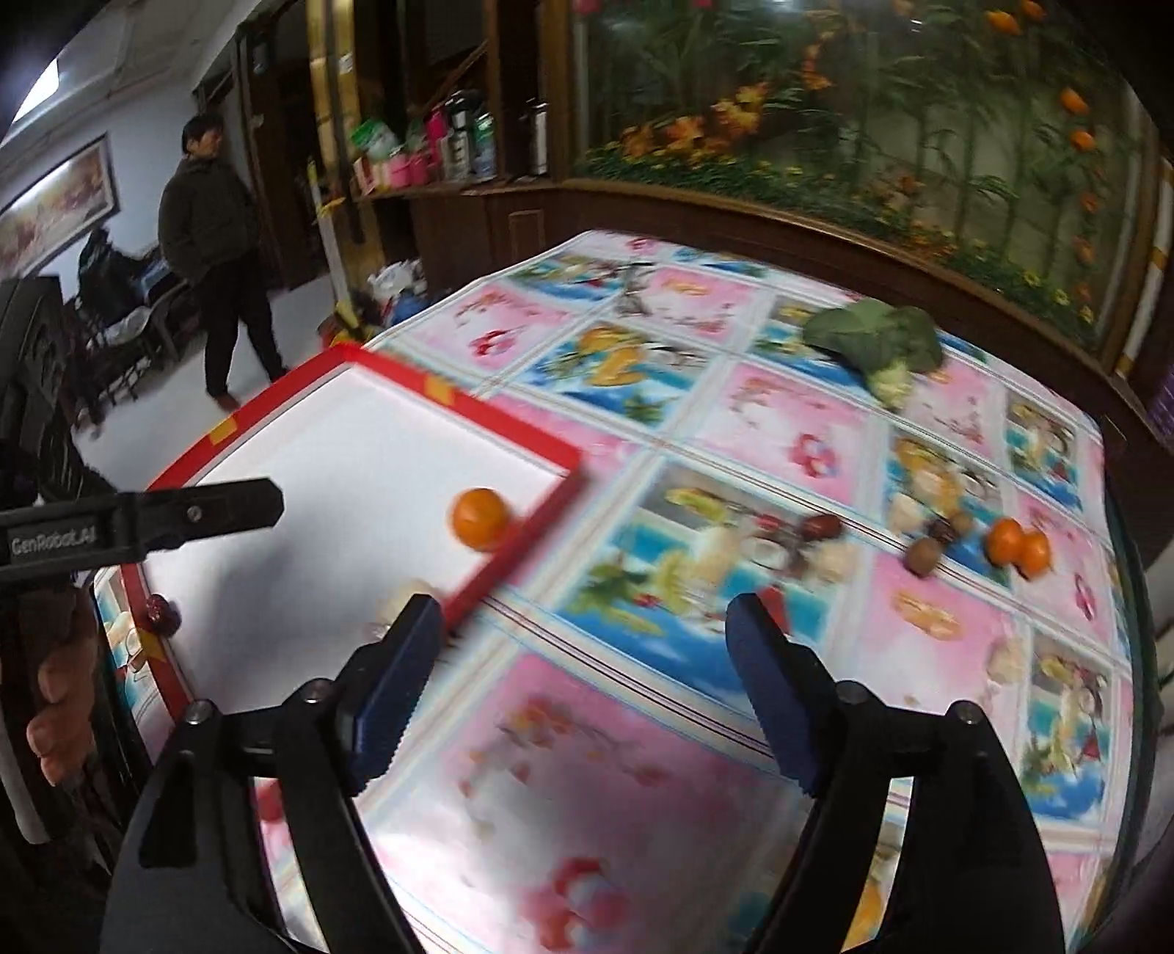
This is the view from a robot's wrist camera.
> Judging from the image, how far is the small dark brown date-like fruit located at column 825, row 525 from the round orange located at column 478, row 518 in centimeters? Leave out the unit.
18.0
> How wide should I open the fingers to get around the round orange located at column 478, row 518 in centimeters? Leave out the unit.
2.9
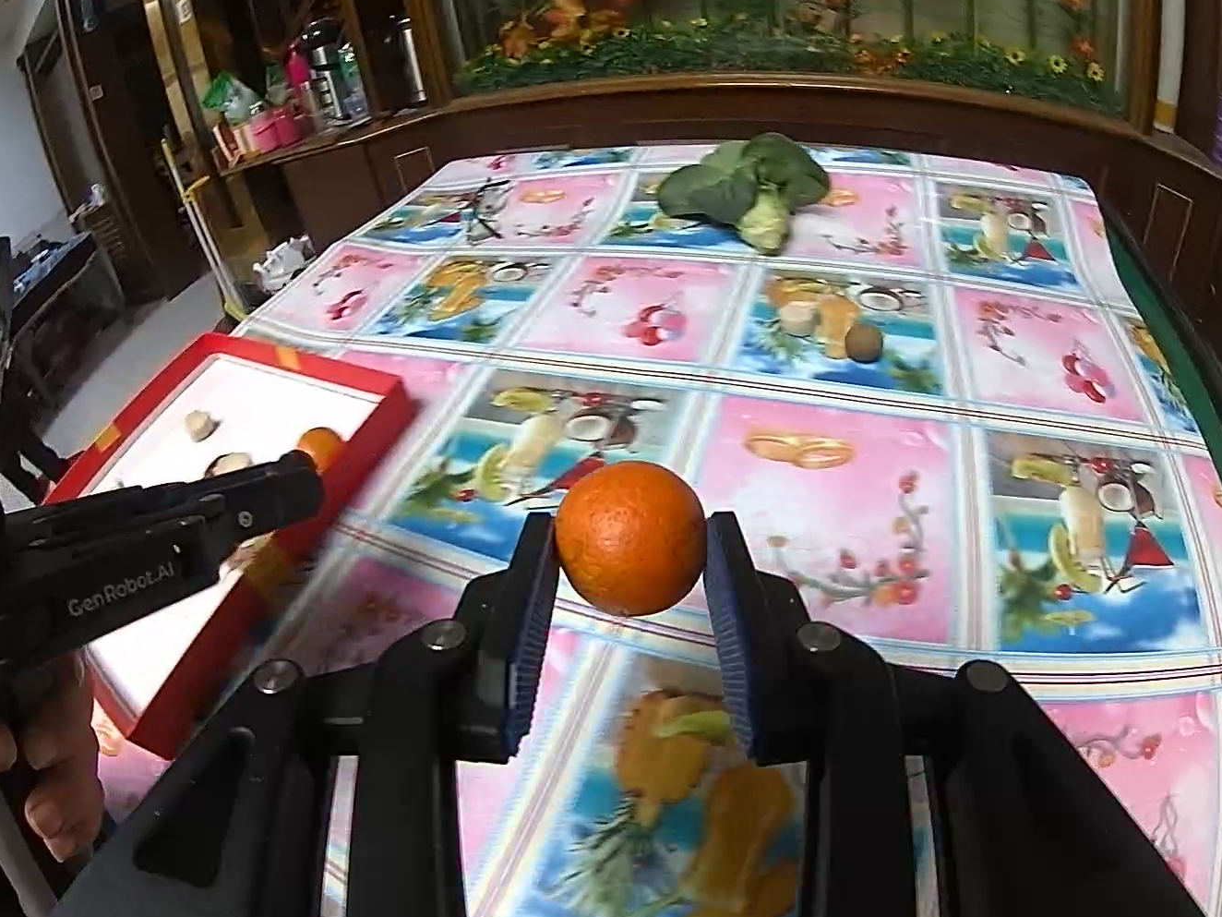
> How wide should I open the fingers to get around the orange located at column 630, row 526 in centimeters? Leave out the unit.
3.0
